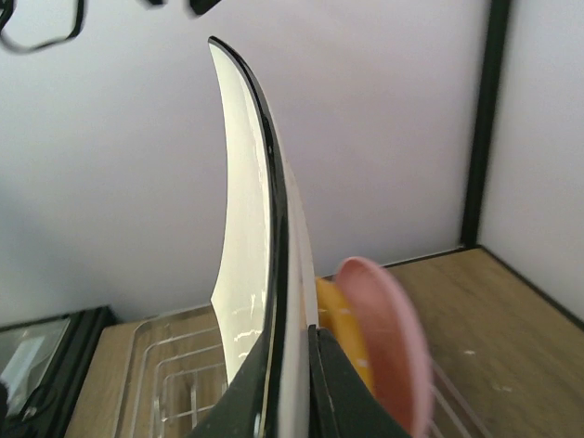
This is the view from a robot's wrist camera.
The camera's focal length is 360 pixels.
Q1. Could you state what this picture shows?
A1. The picture shows a close view from a gripper of dishware and a wire rack on a brown surface, enclosed by pale walls.

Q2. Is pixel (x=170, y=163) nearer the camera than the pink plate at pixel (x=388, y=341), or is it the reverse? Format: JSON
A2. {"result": "pink plate at pixel (x=388, y=341)"}

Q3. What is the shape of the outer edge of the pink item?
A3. Rounded and curved.

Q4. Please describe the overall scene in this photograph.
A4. A dark gripper is positioned in front of a wire rack standing on a brown wood-toned surface, with a pale plate with a dark rim seen nearly edge-on close to the camera. Behind it are a pink plate and a yellow-orange item. Plain whitish walls with a dark vertical strip at the right form the background.

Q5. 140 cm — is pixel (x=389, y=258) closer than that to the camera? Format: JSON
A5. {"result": true}

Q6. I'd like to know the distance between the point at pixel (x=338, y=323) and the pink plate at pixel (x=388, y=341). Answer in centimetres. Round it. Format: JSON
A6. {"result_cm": 5}

